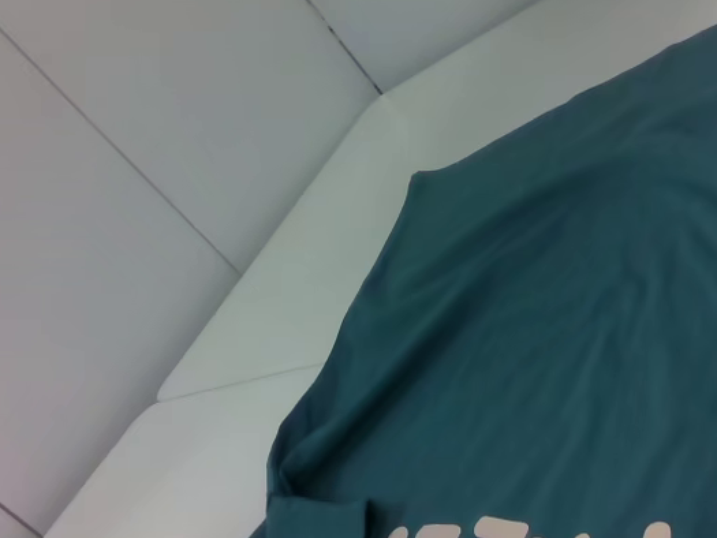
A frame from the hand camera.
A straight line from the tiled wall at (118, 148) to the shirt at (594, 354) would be 27.8 in long.
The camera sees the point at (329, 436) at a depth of 21.1 in.
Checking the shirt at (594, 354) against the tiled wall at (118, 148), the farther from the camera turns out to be the tiled wall.
